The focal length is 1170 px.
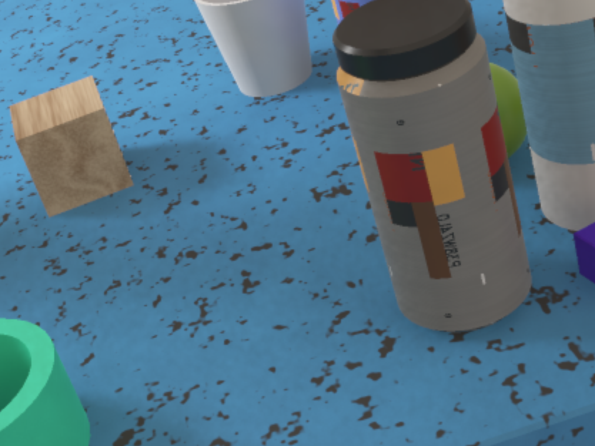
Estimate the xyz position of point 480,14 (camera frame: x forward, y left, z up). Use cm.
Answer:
(83.1, -12.9, 14.8)

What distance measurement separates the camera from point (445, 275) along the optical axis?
52.5 cm

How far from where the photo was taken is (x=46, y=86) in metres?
0.93

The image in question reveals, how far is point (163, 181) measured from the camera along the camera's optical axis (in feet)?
2.45

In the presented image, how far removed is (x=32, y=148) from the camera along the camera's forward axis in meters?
0.72

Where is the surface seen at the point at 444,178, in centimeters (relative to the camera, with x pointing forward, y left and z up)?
(49.7, -6.2, 1.9)

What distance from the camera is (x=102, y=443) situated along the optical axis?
0.55 m

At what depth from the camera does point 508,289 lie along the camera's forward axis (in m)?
0.54

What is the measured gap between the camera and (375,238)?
632 mm

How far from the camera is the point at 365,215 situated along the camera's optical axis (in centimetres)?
65.3

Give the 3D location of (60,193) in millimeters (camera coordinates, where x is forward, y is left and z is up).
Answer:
(741, 151, 19)

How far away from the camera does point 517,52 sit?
21.85 inches
